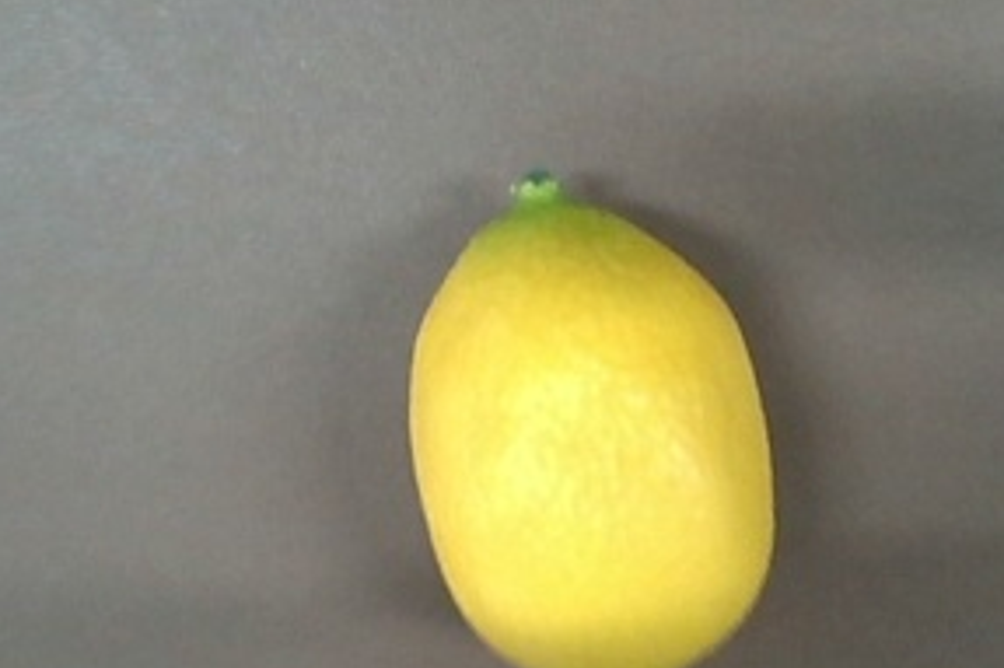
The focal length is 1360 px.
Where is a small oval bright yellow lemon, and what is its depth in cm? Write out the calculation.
Pixel: (582, 386)
Opposite edges: (411, 437), (764, 437)
Span in pixels = 764 - 411 = 353 px
True span ≈ 5.9 cm
Distance = focal length × true span / span in pixels = 1360 × 5.9 / 353 = 22.7 cm
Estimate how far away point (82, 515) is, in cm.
27.6
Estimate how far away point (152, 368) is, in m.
0.269
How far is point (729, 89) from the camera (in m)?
0.258
